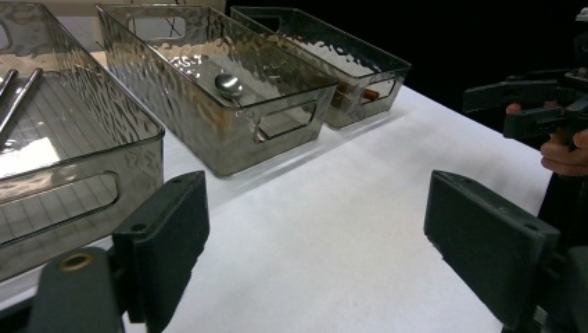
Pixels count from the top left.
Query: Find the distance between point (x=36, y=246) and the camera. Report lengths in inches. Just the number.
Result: 6.9
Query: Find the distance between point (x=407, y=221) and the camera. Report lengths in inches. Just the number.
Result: 11.7
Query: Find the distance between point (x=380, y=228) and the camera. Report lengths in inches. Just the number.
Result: 11.1
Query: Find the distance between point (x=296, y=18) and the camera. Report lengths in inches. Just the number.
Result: 22.5
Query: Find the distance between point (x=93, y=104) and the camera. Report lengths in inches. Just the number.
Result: 11.5
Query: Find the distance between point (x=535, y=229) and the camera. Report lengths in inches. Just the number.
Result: 2.6
